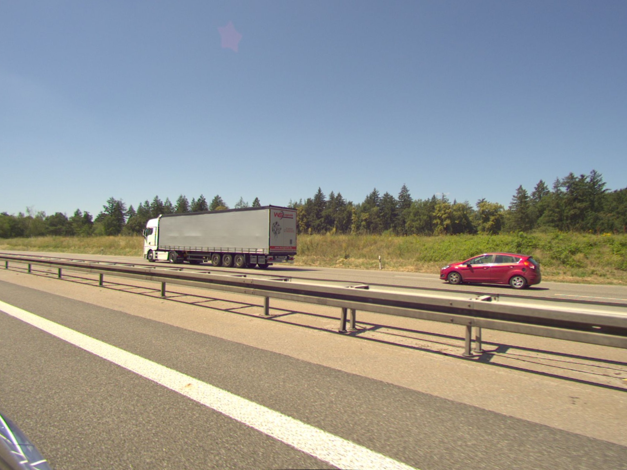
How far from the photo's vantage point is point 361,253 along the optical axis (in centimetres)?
3240

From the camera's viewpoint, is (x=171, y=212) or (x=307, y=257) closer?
(x=307, y=257)

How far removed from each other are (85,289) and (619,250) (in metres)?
25.6

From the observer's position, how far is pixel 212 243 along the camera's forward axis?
27961 mm

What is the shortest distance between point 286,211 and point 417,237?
44.5 ft

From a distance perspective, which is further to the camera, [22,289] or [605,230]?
[605,230]

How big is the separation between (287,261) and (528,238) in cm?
1594

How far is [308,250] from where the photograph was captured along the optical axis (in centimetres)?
2419

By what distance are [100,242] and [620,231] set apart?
69440mm

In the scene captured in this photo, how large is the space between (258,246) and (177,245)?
9487 millimetres

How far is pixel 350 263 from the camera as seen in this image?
103ft

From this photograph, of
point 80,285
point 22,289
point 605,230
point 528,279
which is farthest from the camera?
point 605,230

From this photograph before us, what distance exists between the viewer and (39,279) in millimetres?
13970

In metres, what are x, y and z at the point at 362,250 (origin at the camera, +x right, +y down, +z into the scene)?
(4.11, 1.22, 32.97)

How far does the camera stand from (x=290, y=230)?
23.0 m

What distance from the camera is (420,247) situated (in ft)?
97.7

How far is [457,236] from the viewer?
96.9 ft

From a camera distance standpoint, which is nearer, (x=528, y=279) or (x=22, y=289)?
(x=22, y=289)

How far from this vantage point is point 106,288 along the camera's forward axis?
11.4 metres

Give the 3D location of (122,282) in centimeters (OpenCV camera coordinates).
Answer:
(-630, 154, 1298)

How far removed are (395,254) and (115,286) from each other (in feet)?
73.6

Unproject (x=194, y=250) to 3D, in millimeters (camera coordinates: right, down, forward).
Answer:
(-9311, 1136, 30584)

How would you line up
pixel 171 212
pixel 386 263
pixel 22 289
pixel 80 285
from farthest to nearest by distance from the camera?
1. pixel 171 212
2. pixel 386 263
3. pixel 80 285
4. pixel 22 289
